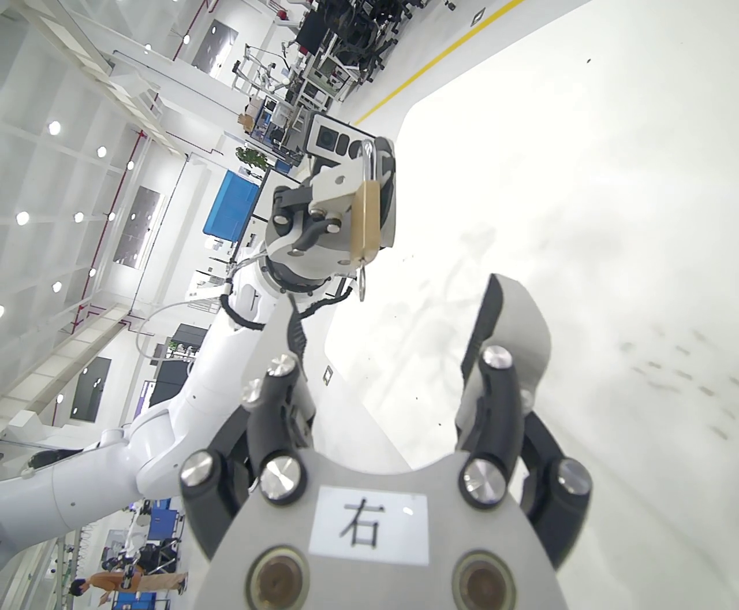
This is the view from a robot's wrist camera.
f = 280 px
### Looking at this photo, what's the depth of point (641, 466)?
0.158 m

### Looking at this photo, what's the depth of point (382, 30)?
3.748 m

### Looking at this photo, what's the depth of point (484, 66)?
0.421 m

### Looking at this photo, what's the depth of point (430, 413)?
0.323 m

